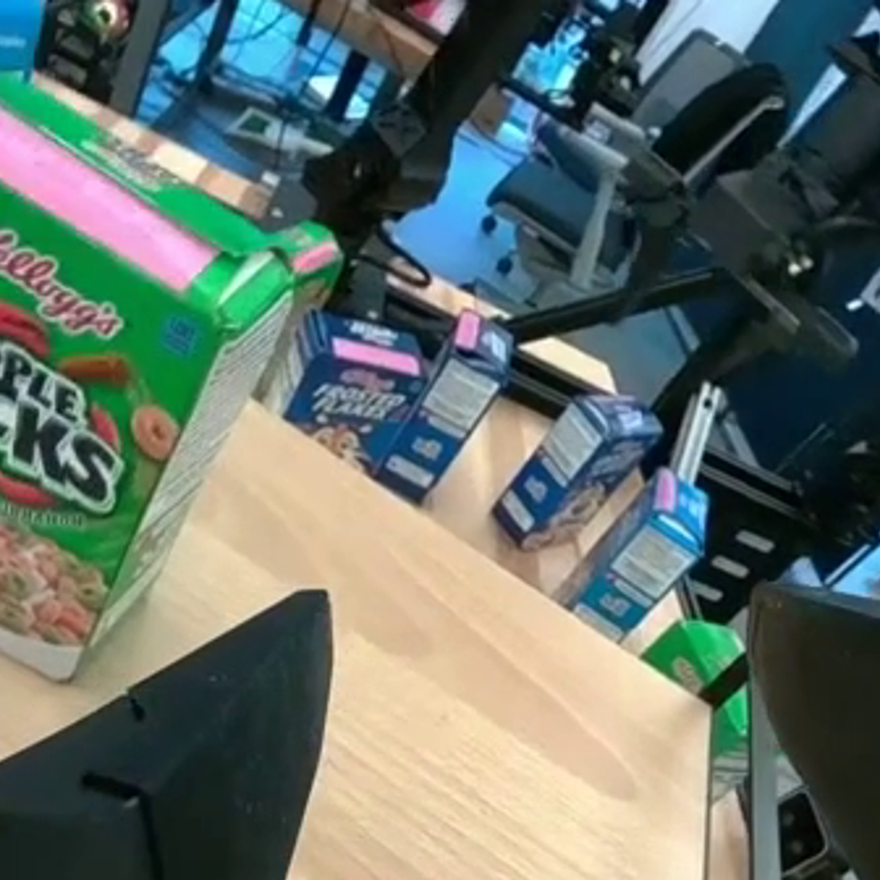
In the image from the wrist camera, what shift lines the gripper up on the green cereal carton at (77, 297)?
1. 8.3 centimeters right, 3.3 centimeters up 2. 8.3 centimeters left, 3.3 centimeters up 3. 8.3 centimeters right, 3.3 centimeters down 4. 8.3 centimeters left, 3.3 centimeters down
2
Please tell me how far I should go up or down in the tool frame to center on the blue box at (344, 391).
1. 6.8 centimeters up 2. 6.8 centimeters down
2
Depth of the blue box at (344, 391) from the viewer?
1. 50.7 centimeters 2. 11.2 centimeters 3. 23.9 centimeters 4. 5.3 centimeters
1
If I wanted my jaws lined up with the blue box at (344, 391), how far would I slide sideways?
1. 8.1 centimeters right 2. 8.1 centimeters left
2
